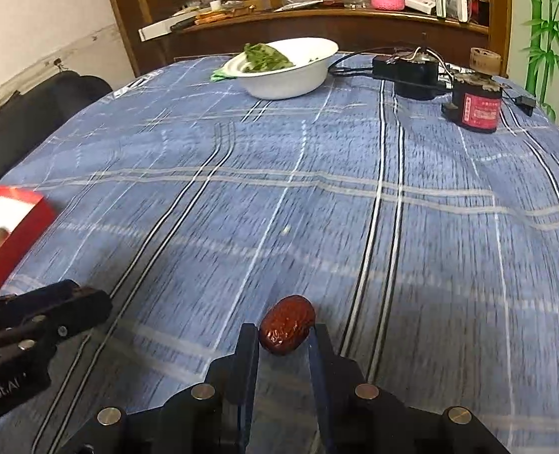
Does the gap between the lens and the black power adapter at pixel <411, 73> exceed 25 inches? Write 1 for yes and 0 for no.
0

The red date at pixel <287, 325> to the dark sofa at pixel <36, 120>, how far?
About 56.3 inches.

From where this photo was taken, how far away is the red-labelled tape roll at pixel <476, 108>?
About 9.9 inches.

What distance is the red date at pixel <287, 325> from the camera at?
About 4.5 inches.

